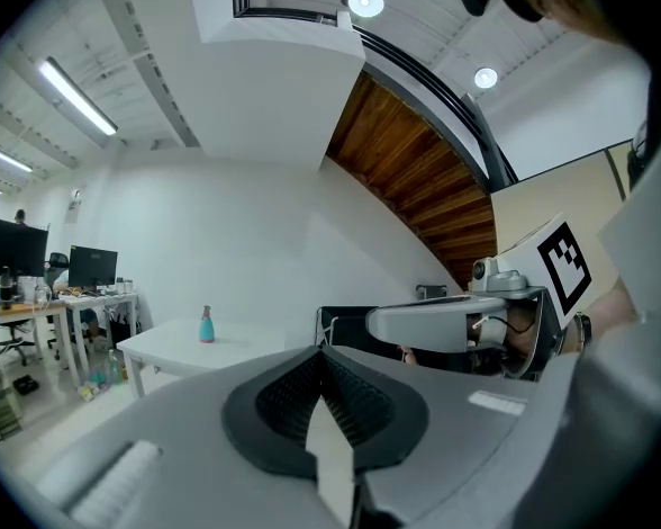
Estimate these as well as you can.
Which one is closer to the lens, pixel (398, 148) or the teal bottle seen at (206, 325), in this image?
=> teal bottle seen at (206, 325)
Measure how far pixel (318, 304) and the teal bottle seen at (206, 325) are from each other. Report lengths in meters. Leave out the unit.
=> 1.32
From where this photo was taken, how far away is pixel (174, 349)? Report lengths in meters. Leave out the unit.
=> 0.55
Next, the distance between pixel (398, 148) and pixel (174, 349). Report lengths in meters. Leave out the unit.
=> 2.32
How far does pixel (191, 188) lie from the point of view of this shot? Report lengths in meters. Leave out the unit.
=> 1.55
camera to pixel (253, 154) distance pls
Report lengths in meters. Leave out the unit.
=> 1.68
